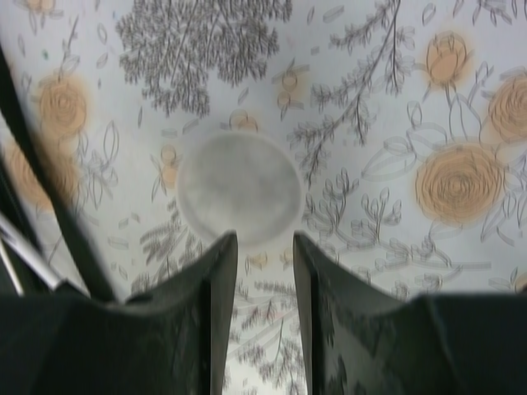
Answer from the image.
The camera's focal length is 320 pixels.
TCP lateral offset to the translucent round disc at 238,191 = Left by 1.3 centimetres.
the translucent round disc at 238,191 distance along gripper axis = 3.1 centimetres.
